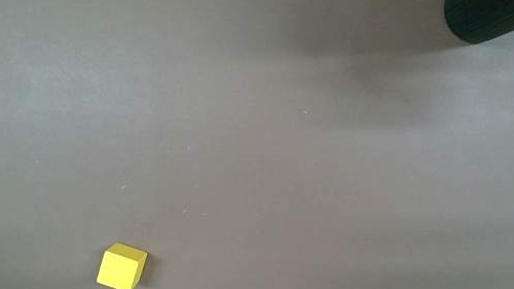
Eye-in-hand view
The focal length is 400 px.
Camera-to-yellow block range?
55.2 cm
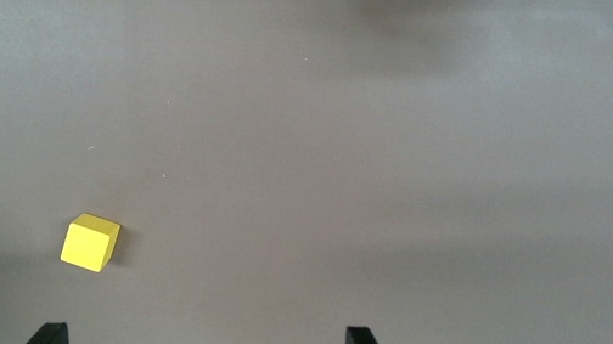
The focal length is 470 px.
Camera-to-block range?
55.3 cm
